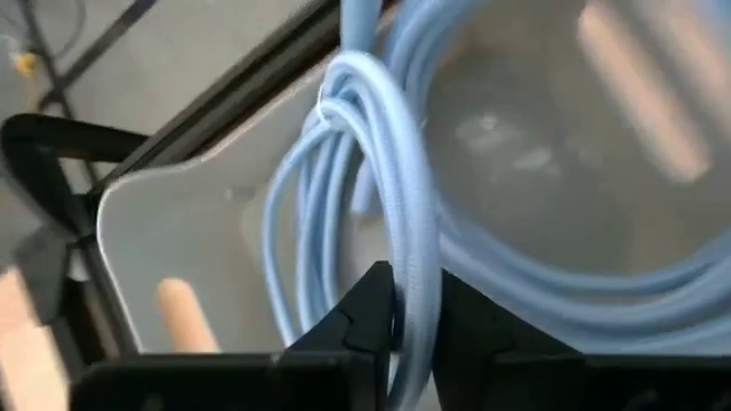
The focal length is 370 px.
> What is the depth value of the pale grey bin at pixel 183,228?
Options: 0.574 metres | 0.182 metres | 0.324 metres | 0.103 metres
0.182 metres
> Is pixel 689,27 in excess of 0.08 metres from the lens?
Options: Yes | No
Yes
> From where this photo was taken, how far away is pixel 191,72?
Options: 1.325 metres | 0.149 metres | 0.309 metres | 0.640 metres
1.325 metres
> Tell me the distance from the viewpoint to pixel 227,307.
Options: 0.098 metres | 0.187 metres
0.187 metres
